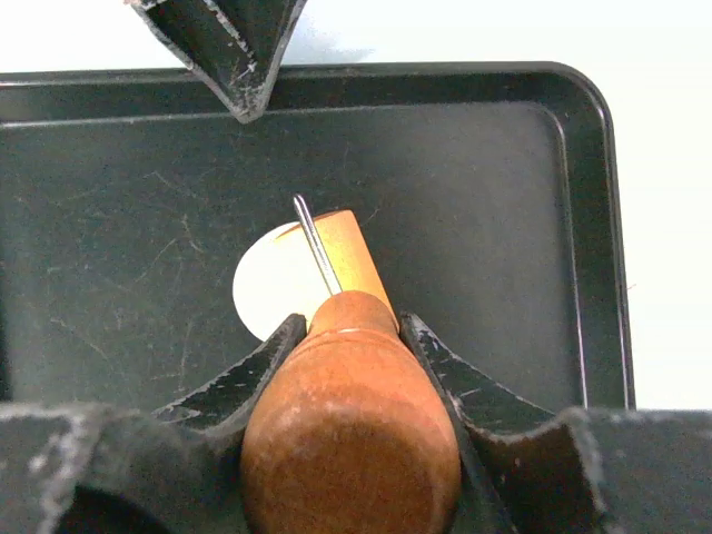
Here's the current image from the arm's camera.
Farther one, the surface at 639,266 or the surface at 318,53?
The surface at 639,266
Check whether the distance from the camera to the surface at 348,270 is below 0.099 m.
No
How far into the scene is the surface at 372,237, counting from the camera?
0.257 m
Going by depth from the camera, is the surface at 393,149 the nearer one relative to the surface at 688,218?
Yes
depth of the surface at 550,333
0.279 m
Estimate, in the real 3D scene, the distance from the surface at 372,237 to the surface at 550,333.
0.120 m
